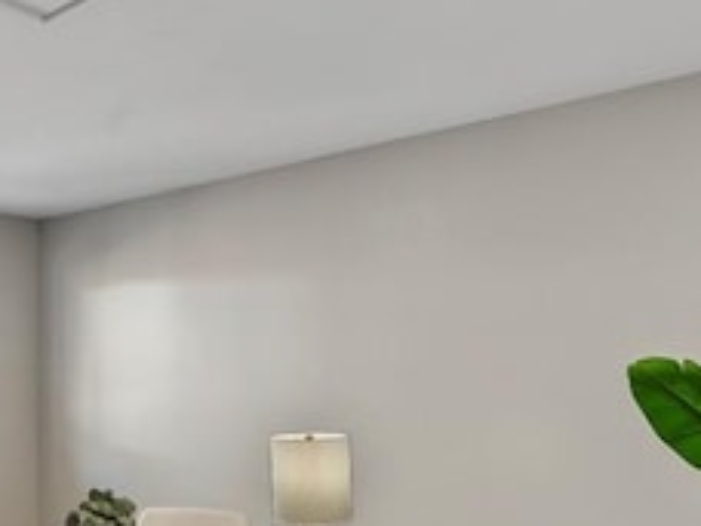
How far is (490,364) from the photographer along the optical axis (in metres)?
3.29

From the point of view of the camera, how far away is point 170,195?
14.0ft

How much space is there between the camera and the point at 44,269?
481 centimetres

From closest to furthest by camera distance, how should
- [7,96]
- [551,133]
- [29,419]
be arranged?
[7,96]
[551,133]
[29,419]

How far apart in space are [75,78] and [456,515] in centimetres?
213

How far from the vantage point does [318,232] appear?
3755 mm

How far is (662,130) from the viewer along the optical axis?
10.2 feet

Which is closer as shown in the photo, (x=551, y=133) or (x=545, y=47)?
(x=545, y=47)

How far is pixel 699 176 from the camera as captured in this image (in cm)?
304

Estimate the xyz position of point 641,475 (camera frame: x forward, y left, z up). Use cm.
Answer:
(297, -90, -71)

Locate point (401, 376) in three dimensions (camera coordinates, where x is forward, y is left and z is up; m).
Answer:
(3.47, -0.17, -0.47)

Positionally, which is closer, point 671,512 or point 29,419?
point 671,512

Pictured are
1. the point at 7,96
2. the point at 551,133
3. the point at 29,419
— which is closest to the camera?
the point at 7,96

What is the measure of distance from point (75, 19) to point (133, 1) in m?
0.19

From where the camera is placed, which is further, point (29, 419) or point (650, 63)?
point (29, 419)

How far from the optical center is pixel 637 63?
295cm

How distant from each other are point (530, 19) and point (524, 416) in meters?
1.38

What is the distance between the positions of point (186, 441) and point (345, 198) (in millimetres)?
1452

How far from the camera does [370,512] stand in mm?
3466

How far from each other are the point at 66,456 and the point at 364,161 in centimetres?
245

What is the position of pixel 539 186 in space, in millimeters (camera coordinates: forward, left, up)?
(3294, -616, 250)

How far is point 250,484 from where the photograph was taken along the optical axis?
3.84 m

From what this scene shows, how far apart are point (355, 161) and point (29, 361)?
2.41 metres
